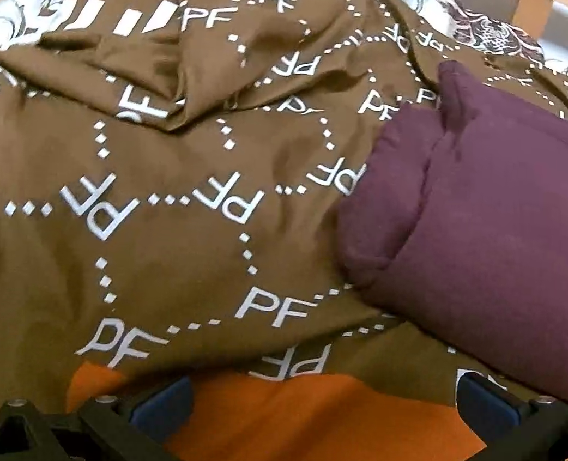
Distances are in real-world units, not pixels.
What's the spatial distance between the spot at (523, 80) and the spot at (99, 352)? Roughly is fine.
about 17 inches
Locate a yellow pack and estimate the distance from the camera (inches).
not found
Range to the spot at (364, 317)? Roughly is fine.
about 7 inches
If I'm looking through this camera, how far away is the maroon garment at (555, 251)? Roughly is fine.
about 8 inches
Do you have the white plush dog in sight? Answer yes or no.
no
